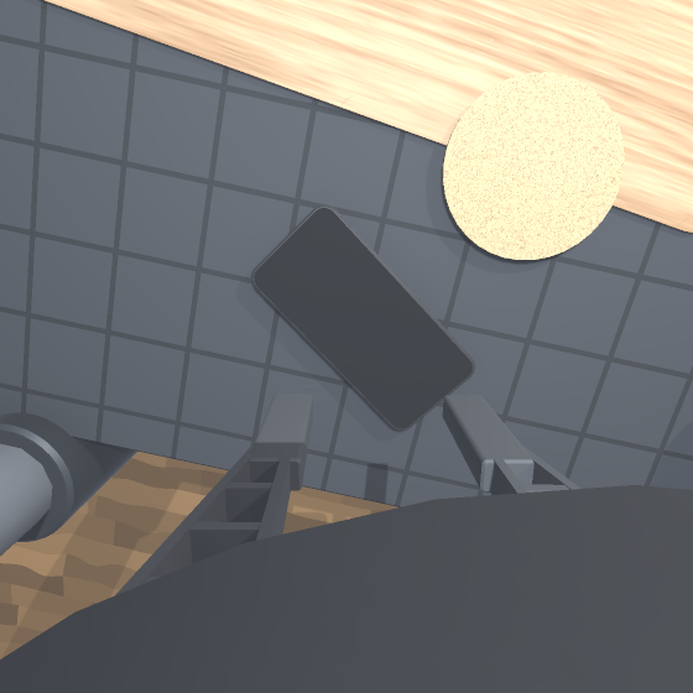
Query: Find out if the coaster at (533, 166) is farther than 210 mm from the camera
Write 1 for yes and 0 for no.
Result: 1
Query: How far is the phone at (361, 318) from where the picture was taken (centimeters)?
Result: about 31 cm
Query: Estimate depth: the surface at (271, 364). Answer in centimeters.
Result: about 32 cm
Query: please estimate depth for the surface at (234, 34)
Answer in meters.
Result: about 0.28 m
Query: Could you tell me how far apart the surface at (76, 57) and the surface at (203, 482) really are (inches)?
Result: about 36 in
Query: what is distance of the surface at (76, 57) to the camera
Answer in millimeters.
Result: about 284 mm
